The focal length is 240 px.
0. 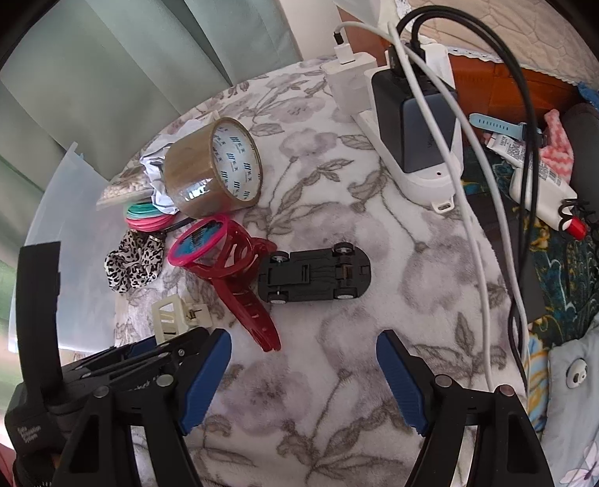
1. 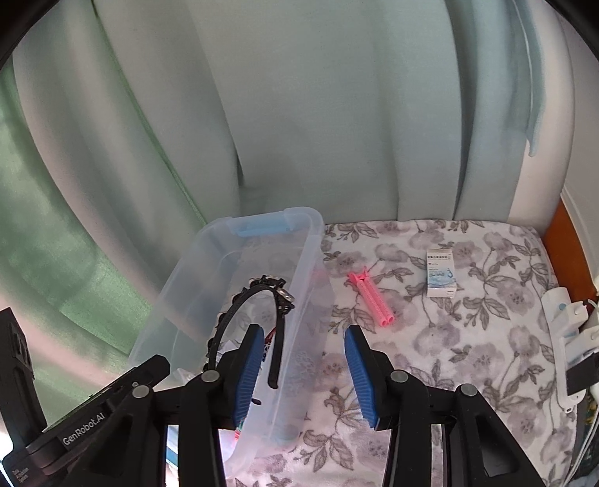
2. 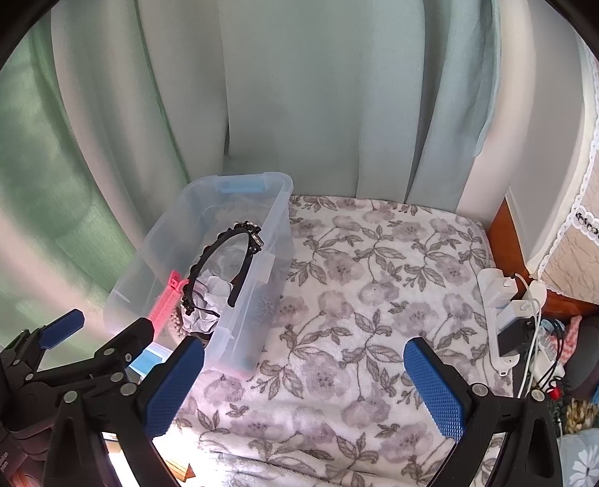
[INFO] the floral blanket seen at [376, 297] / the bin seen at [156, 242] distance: 37 centimeters
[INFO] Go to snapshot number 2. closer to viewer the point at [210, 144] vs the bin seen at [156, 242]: the bin seen at [156, 242]
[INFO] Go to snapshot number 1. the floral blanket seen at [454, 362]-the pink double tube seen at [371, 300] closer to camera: the floral blanket
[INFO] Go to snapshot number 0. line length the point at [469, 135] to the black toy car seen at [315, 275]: 12 centimeters
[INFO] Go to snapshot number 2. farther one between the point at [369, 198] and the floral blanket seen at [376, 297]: the point at [369, 198]
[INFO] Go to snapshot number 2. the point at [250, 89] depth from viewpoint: 34 centimeters
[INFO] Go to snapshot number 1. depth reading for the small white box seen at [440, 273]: 31 centimeters
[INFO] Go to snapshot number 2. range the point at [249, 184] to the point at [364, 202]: 26 centimeters
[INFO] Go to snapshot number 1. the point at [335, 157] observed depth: 35 centimeters
